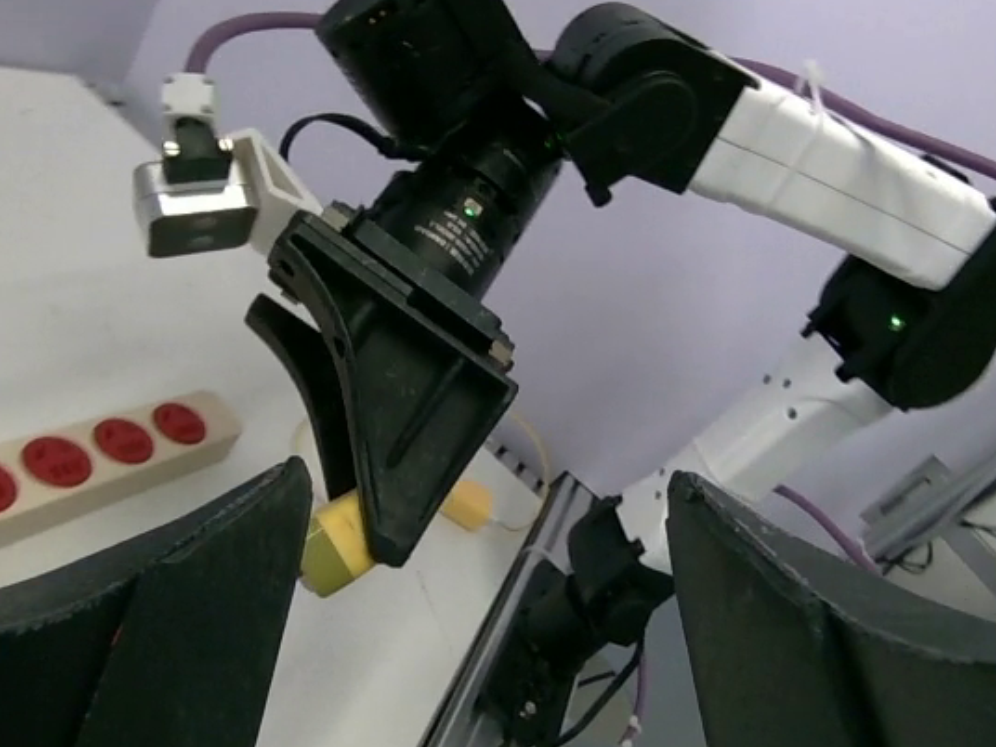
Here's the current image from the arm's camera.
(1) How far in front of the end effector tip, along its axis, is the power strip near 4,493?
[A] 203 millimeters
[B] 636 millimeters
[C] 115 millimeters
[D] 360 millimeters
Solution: [C] 115 millimeters
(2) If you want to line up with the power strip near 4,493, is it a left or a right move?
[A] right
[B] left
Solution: [B] left
